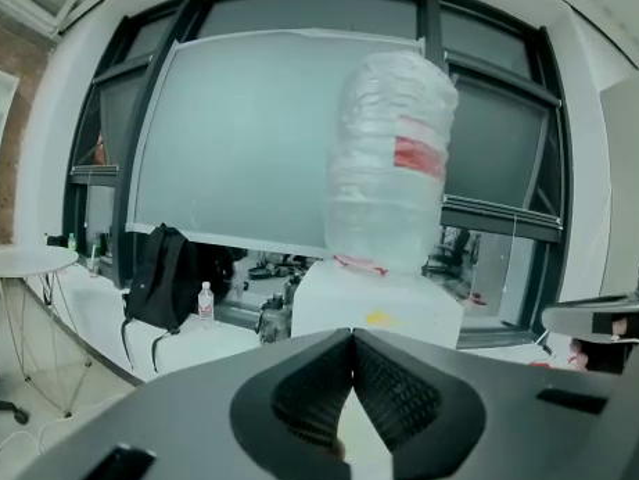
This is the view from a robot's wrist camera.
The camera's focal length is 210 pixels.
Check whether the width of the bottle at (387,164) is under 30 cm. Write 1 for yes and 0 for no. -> 1
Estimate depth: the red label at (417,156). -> 35.1 cm
